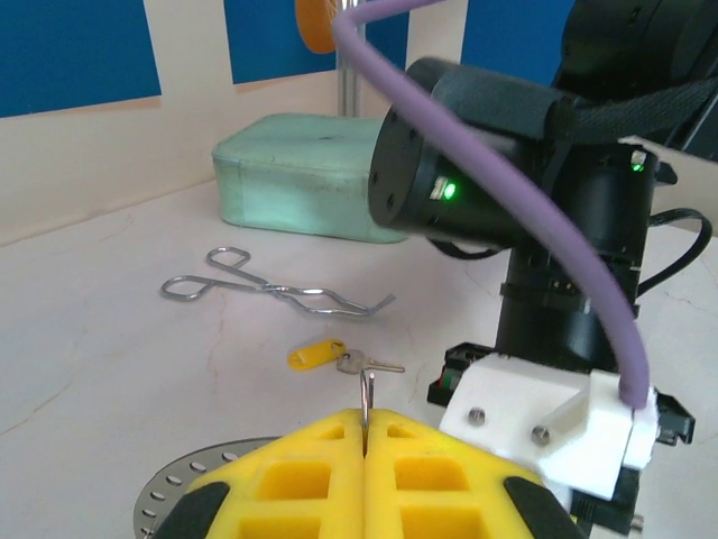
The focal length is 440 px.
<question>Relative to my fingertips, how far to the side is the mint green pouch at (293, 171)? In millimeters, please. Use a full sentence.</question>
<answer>Lining my fingers up with the mint green pouch at (293, 171) takes a sideways move of 81 mm left.</answer>
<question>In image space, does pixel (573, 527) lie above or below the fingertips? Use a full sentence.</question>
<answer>Pixel (573, 527) appears below the fingertips in the photo.</answer>
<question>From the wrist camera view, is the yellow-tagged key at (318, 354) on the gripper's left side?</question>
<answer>Yes.</answer>
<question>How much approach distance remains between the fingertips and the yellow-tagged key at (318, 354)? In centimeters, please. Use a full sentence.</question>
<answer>Projected onto the approach axis, the distance from the fingertips to the yellow-tagged key at (318, 354) comes to 22.4 cm.</answer>
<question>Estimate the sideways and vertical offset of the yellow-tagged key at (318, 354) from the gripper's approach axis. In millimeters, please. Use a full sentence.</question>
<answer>The in-plane displacement from the gripper axis to the yellow-tagged key at (318, 354) amounts to 37 mm left and 146 mm down.</answer>
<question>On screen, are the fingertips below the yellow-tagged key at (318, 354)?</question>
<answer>Yes.</answer>
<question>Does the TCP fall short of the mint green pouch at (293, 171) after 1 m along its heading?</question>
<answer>No.</answer>
